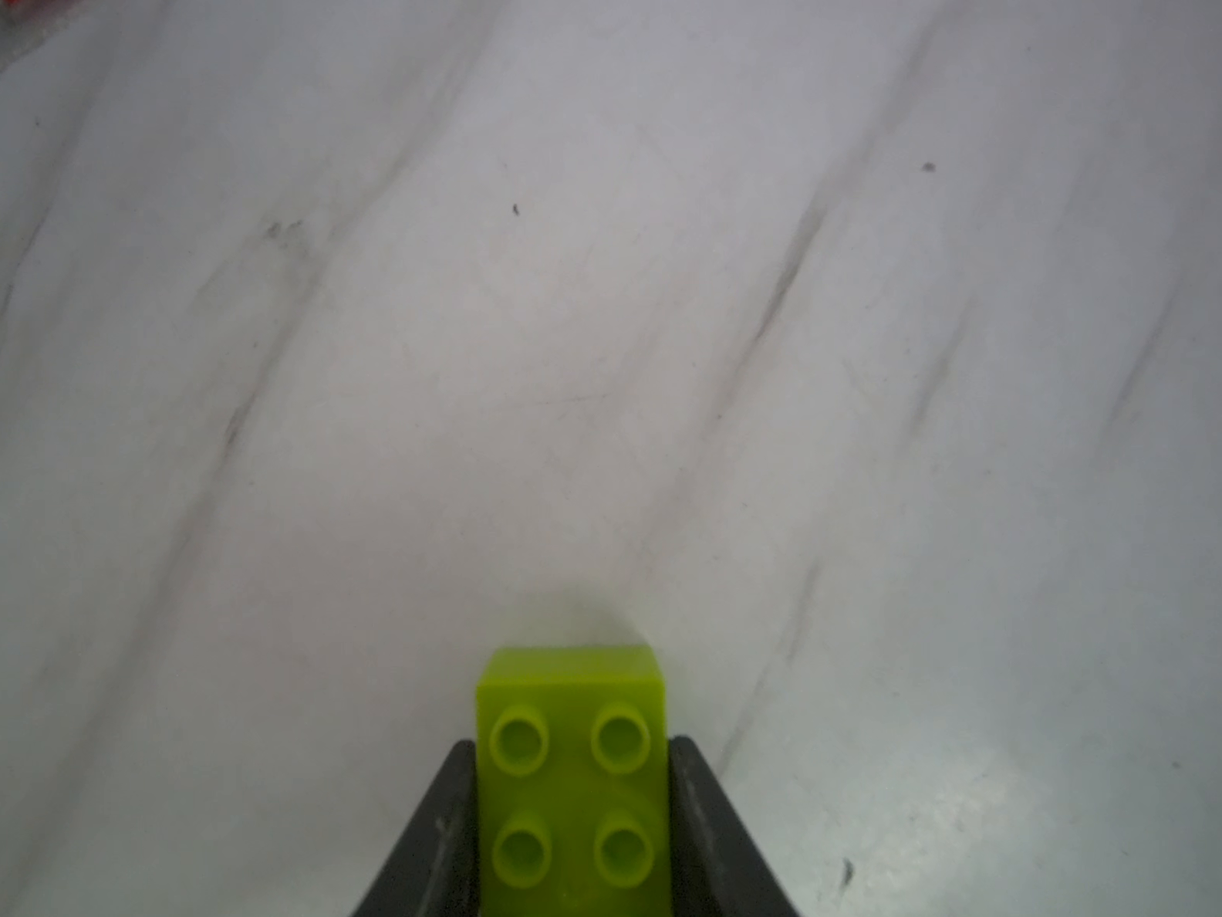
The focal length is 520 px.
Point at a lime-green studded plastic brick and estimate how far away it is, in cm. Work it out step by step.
Position in the image: (572, 708)
Opposite edges: (477, 790), (667, 785)
Span in pixels = √((667 − 477)² + (790 − 785)²) = 190 px
True span ≈ 3.0 cm
Distance = focal length × true span / span in pixels = 520 × 3.0 / 190 = 8.2 cm
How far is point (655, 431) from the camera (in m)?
0.10
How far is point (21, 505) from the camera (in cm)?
10.1
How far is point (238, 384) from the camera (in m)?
0.10
